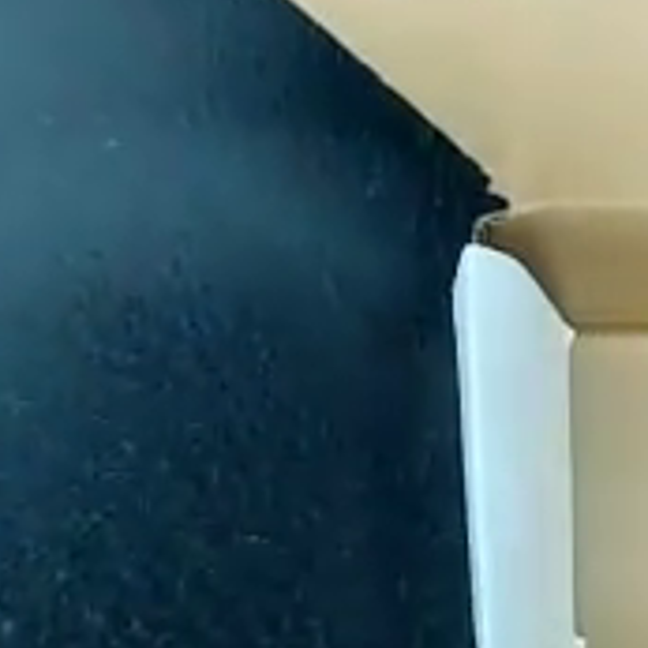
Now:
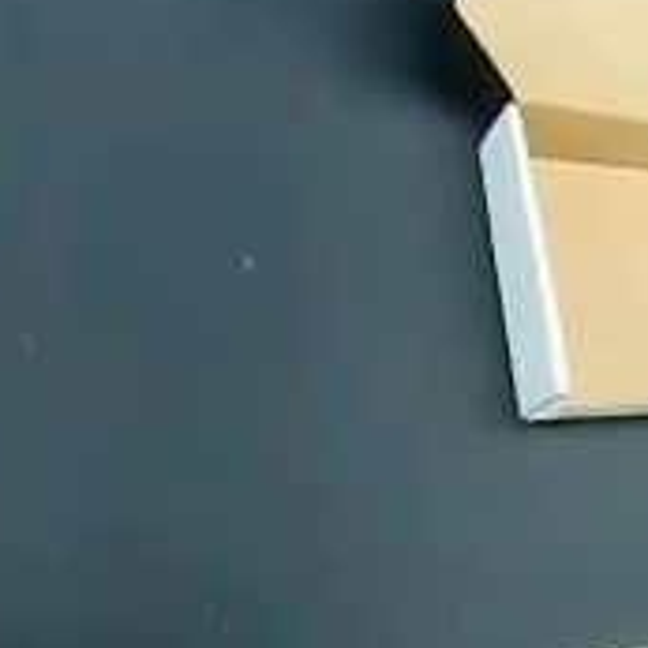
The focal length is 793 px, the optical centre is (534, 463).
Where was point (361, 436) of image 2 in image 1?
out of view
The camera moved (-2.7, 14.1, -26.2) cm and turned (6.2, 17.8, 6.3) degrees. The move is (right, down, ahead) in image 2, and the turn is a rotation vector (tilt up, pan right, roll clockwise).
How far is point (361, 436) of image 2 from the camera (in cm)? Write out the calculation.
In image 1: out of view, so can't triangulate
Depth ≈ 31.9 cm
